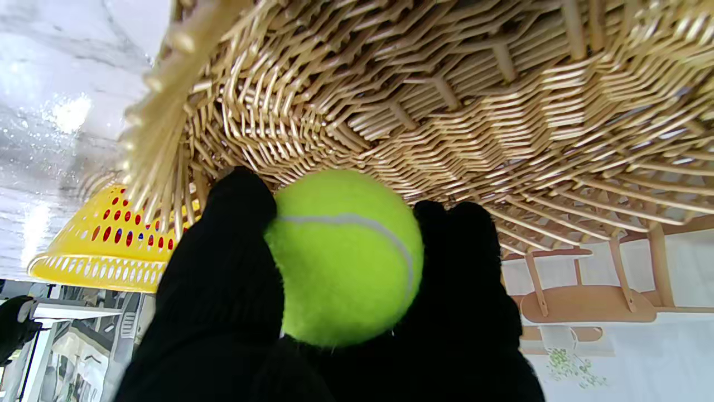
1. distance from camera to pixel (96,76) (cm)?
~15.2 centimetres
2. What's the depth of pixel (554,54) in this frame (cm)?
~12.8 centimetres
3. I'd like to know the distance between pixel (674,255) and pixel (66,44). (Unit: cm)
~72.1 centimetres
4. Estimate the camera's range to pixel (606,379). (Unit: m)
~0.429 metres
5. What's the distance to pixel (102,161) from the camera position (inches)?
~8.8 inches
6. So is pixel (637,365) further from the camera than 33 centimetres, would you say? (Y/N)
Y
